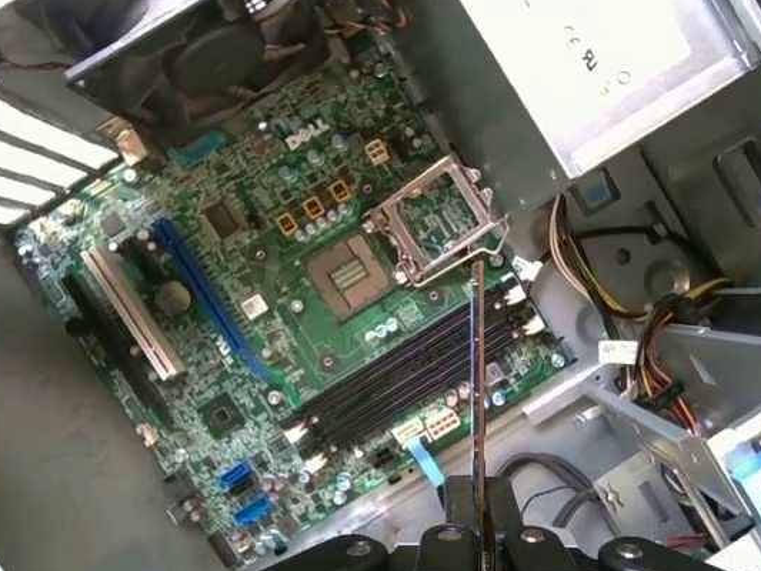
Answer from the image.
the green motherboard at x=287, y=374 distance to camera: 13.3 inches.
the square processor socket at x=347, y=274 measured width: 1.6 inches.
the square processor socket at x=347, y=274 distance to camera: 13.2 inches.
